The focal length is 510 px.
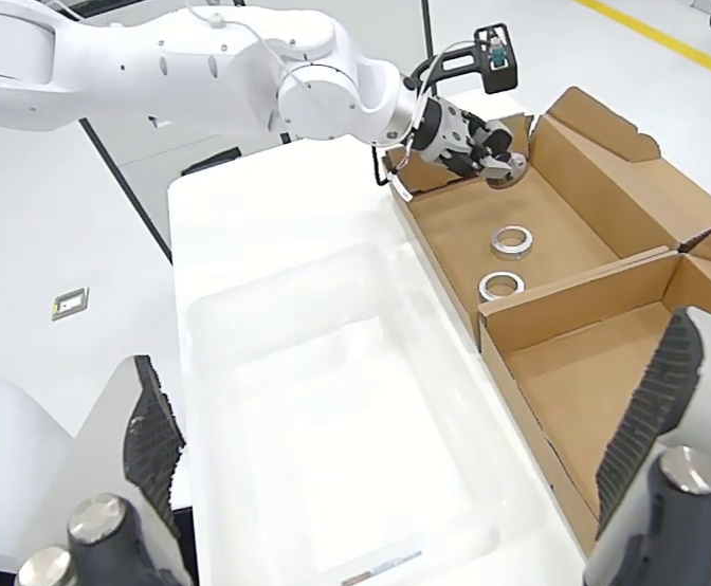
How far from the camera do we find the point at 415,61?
3.761 ft

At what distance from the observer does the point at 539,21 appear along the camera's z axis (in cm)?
269.7

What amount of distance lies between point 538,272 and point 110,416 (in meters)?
0.53

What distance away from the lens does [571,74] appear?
2.26 meters

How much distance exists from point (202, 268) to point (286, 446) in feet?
1.00

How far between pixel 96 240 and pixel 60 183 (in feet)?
1.93

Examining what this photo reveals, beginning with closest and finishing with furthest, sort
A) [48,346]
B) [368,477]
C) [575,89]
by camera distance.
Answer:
1. [368,477]
2. [575,89]
3. [48,346]

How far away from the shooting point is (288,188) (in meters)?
0.79

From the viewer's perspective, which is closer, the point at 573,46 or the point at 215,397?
the point at 215,397

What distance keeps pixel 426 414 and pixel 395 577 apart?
146mm

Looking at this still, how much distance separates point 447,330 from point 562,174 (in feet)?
0.95

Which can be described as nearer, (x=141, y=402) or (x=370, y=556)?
(x=141, y=402)

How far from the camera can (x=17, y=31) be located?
1.474 feet

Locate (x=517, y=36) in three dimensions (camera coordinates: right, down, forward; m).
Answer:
(0.816, -1.335, 2.611)

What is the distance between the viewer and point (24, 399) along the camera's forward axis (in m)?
0.50

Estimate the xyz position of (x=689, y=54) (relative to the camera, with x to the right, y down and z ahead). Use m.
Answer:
(1.502, -1.105, 2.170)

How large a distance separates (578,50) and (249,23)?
8.043 feet

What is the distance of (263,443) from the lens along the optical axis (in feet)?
1.62

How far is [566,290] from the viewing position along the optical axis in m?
0.47

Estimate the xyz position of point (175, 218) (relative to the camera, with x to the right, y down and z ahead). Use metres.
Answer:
(-0.267, -0.108, 0.793)

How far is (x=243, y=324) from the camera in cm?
61.0

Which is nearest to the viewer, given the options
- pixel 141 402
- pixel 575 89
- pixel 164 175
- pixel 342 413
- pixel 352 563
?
pixel 141 402

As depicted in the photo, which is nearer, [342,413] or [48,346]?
[342,413]
